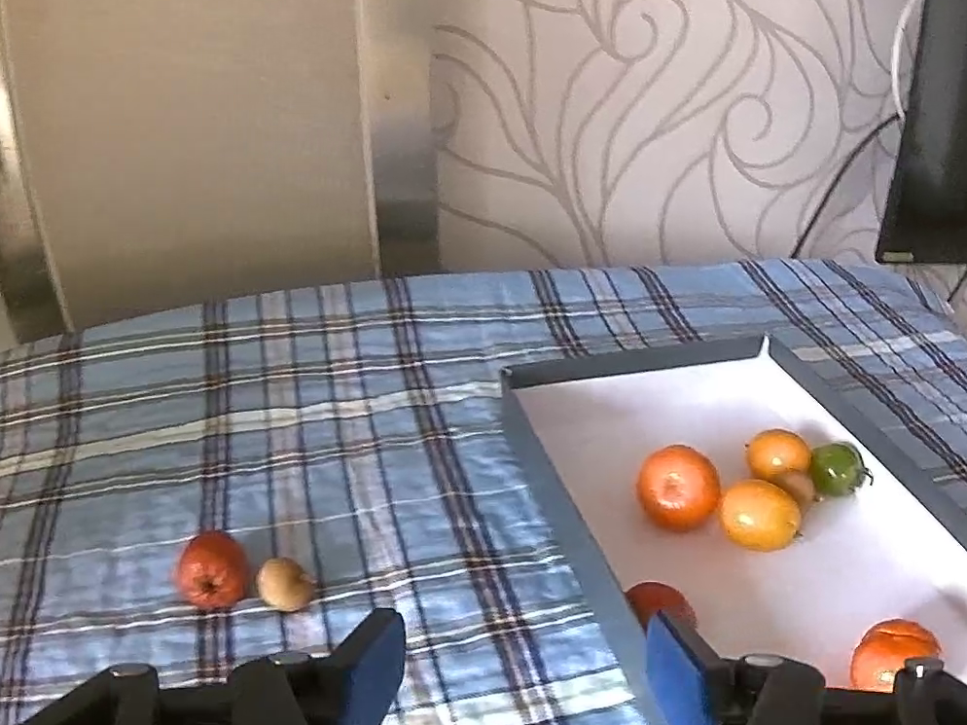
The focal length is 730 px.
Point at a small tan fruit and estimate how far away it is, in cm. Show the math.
Location: (288, 590)
Opposite edges: (263, 565), (305, 606)
Apparent size = √((305 - 263)² + (606 - 565)²) = 59 px
Real size ≈ 2.5 cm
Distance from the camera = focal length × real size / apparent size = 730 × 2.5 / 59 = 30.9 cm
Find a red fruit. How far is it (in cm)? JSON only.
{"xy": [213, 572], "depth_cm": 29.2}
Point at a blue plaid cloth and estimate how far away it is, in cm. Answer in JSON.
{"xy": [18, 501], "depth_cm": 35.0}
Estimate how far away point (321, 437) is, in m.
0.404
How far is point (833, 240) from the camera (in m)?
0.750
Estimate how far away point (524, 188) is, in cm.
63.7
